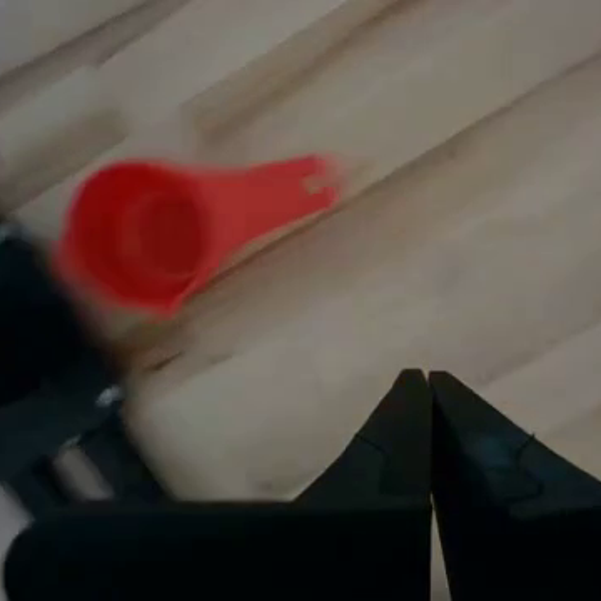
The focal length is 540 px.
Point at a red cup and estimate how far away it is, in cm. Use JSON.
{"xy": [146, 232], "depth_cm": 30.7}
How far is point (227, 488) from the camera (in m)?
0.344
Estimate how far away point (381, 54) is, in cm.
30.1
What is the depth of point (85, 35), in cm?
30.1
